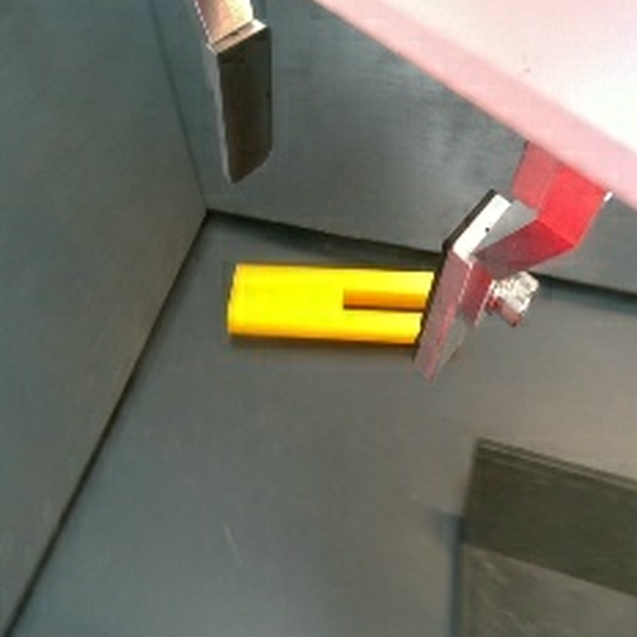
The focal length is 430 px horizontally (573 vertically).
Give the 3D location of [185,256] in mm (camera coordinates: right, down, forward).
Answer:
(-99, -35, 318)

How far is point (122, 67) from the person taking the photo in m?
0.309

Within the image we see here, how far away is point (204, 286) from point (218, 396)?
7.3 cm

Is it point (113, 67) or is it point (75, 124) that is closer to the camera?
point (75, 124)

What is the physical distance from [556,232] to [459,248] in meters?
0.021

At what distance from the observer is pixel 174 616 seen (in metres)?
0.208

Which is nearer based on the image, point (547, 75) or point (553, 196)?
point (547, 75)

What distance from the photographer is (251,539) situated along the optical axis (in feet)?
0.738

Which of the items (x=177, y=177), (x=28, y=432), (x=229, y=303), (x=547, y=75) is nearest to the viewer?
(x=547, y=75)

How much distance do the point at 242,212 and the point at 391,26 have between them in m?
0.272

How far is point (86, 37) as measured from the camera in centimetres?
29.3

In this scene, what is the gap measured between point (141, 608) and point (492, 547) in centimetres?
17.7

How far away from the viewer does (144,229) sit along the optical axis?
0.975 ft

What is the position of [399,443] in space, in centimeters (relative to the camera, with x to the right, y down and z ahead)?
(4.7, 5.4, 25.0)

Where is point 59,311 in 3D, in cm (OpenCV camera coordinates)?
(-15.3, -0.3, 24.6)

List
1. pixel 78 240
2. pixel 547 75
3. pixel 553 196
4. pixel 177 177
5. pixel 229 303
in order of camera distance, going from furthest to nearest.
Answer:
pixel 177 177, pixel 229 303, pixel 78 240, pixel 553 196, pixel 547 75

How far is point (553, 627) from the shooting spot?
0.196 m

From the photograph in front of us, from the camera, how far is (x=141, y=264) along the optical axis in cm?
29.0

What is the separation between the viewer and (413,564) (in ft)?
0.714

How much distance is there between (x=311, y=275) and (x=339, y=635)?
0.164 metres

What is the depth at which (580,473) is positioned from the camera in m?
0.199

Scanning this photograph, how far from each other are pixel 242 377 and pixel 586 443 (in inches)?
8.02
